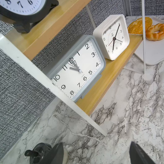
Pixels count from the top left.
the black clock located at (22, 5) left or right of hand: left
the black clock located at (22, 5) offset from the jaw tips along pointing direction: 13 centimetres
